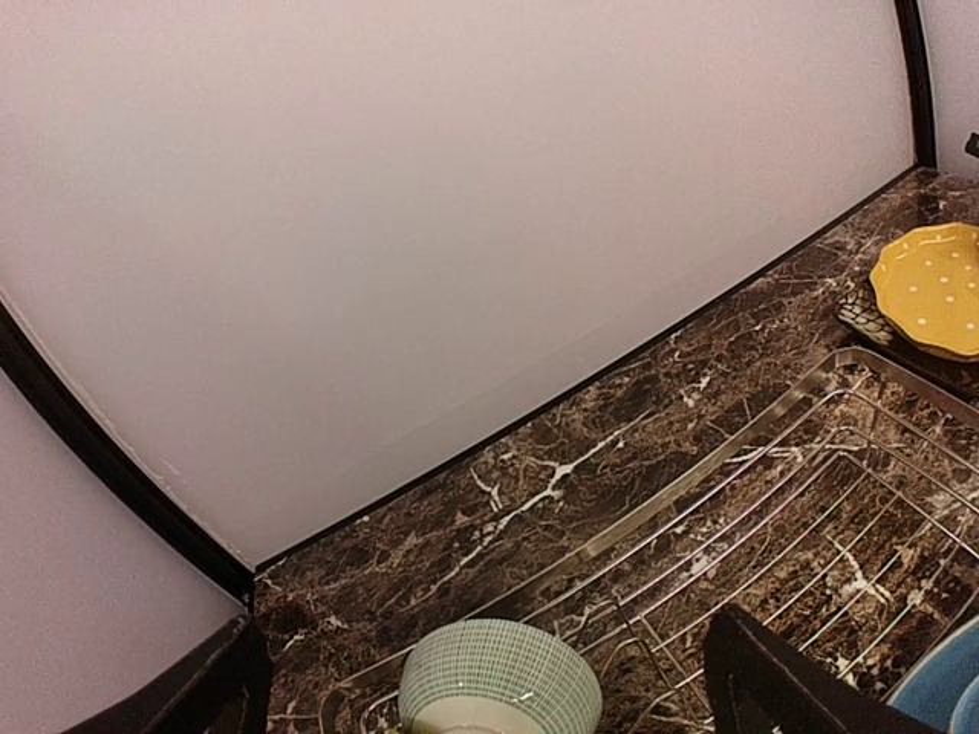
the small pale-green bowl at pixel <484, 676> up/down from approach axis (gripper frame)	13 centimetres down
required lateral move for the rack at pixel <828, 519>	right
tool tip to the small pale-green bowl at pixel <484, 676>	15 centimetres
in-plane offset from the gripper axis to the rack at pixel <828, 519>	25 centimetres right, 14 centimetres down
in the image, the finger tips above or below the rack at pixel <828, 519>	below
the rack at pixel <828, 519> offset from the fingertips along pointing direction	18 centimetres
